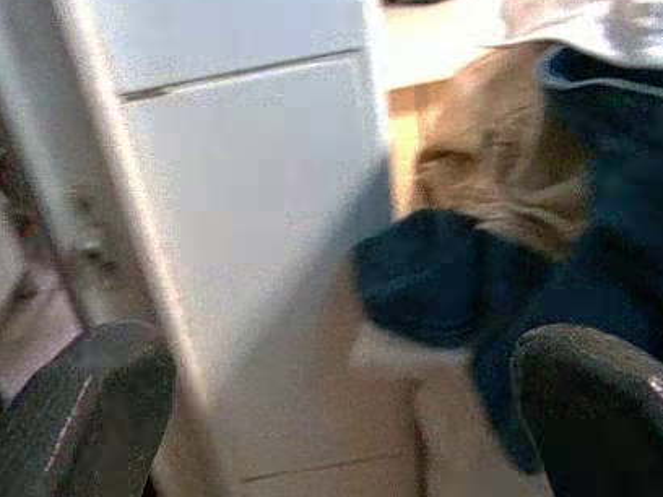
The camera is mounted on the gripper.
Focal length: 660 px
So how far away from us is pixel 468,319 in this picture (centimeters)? The depth is 29.5 cm.
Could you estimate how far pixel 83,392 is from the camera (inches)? Somewhere near 2.8 in.
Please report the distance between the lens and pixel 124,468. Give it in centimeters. The camera is 7.8 cm from pixel 124,468.
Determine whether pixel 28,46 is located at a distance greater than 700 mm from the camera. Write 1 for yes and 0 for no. 0
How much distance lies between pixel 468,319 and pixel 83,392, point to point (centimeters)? Roughly 24.2 cm.
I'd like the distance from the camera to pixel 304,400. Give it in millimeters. That's 434 mm.
